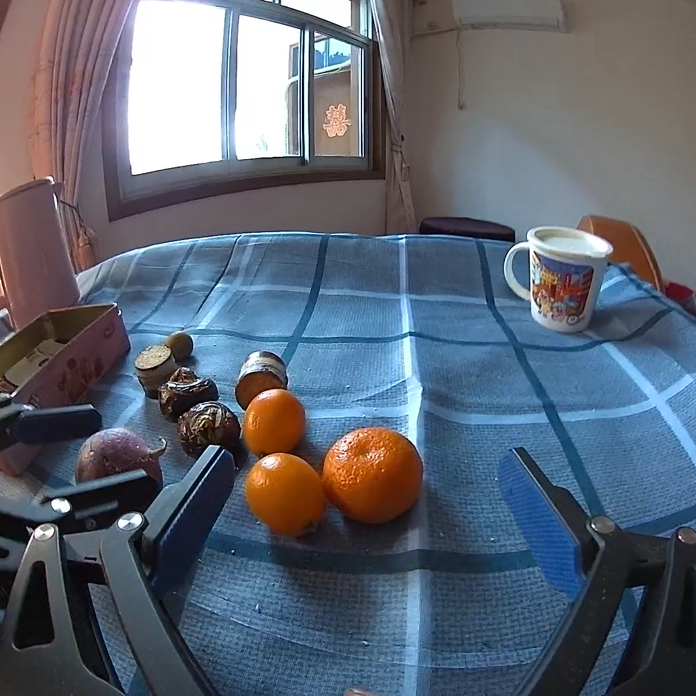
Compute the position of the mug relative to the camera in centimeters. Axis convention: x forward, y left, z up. (28.5, -19.8, 8.9)
